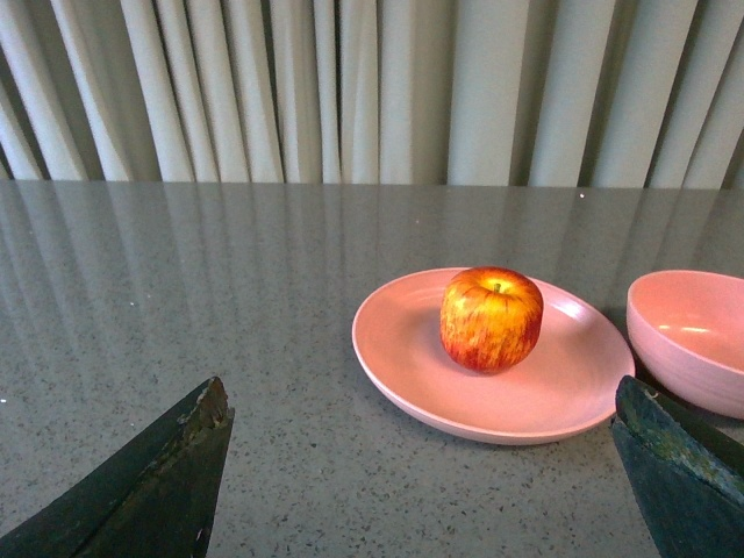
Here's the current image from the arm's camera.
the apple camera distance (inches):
11.5
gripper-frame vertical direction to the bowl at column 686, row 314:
down
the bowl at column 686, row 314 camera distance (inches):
14.3
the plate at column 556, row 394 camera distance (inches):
12.1
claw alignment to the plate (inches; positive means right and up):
+4.5, -5.8
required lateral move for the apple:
right
